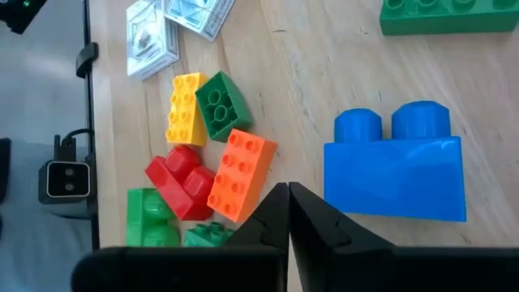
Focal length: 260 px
1. Need the left-right offset of the blue brick at column 394, row 166 wrt the fingertips. I need it in centimeters. Use signs: + is right.
5.4
2. What's the along-axis gap between the gripper tips and the blue brick at column 394, row 166, in centimeters?
1.9
